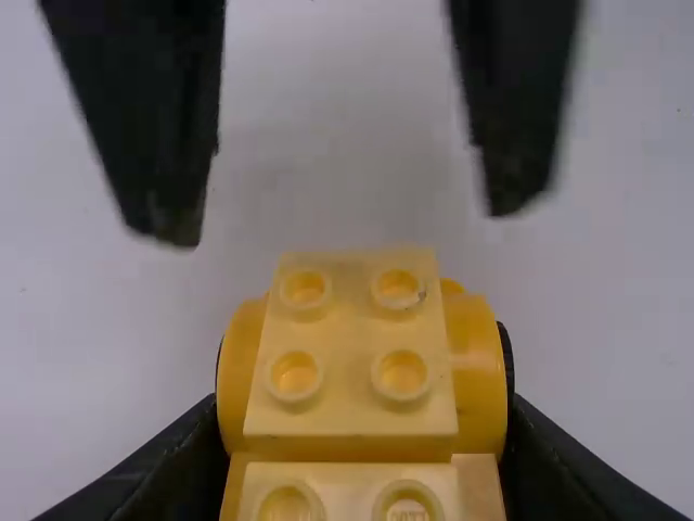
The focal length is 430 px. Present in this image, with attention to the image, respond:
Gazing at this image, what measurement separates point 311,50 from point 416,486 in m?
0.23

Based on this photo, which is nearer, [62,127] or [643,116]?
[643,116]

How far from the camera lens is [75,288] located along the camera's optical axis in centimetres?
13.9

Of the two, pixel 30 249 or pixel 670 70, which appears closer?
pixel 30 249

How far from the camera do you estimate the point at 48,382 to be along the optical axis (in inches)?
4.69

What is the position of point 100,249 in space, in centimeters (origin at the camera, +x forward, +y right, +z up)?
(14.9, -9.1, 0.6)

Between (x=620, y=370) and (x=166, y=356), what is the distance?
12.4cm

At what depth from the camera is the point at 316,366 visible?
6.4cm

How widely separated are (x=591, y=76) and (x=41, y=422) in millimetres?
245

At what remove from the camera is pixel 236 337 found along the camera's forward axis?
7.7cm

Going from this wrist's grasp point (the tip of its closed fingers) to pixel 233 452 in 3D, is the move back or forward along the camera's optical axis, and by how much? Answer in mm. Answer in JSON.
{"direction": "back", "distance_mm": 23}

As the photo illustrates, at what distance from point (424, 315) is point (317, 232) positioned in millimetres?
82

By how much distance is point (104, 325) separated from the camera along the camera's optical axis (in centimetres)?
12.9

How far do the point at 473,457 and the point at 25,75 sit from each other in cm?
29.8

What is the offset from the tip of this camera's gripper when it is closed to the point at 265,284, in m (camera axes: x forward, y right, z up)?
(0.039, -0.029, 0.028)

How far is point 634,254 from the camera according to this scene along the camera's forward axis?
0.13m

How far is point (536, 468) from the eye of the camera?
6.2 cm

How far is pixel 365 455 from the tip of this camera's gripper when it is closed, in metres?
0.04

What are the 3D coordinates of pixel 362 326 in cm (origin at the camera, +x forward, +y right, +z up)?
(6.9, 0.1, -1.0)

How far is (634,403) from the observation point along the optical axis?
0.340 ft

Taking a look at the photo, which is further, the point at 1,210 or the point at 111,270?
the point at 1,210

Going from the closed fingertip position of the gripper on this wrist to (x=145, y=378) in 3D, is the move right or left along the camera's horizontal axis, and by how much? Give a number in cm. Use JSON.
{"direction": "left", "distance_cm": 5.9}

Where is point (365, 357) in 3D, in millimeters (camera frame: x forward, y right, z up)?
(65, 1, -14)

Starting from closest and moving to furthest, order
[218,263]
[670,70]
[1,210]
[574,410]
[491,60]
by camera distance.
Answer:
[491,60] → [574,410] → [218,263] → [1,210] → [670,70]

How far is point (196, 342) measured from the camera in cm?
12.3

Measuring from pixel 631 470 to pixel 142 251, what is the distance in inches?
6.11

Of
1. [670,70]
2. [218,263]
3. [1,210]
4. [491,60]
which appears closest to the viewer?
[491,60]
